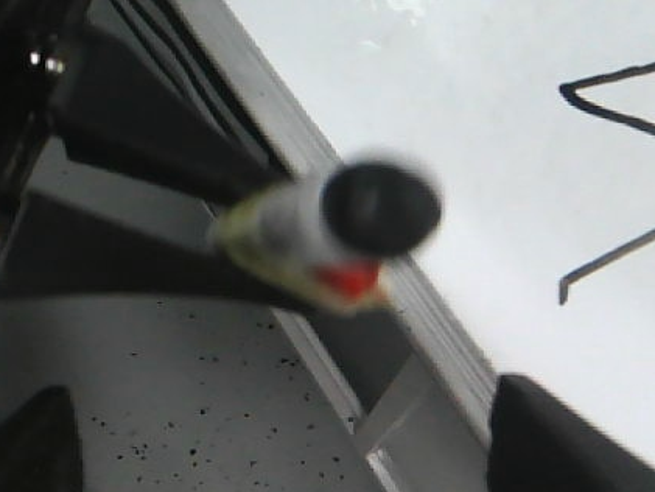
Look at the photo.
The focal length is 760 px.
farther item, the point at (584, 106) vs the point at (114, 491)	the point at (114, 491)
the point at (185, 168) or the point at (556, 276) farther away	the point at (556, 276)
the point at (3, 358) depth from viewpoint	113.5 centimeters
